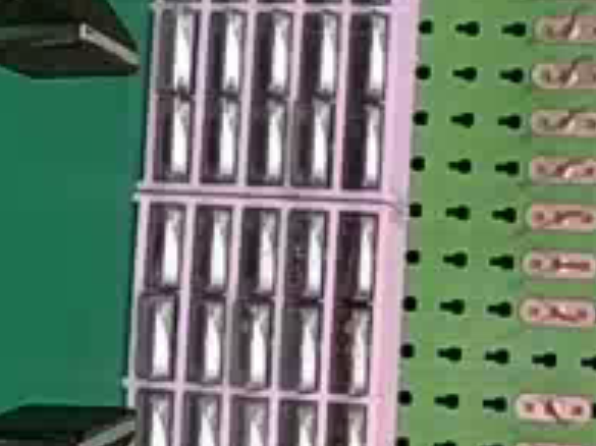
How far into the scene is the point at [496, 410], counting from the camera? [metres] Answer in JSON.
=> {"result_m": 0.661}
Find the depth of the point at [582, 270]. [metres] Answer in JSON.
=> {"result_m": 0.644}
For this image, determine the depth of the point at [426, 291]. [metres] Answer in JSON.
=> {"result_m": 0.689}
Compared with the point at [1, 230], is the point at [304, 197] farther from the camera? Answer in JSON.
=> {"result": true}
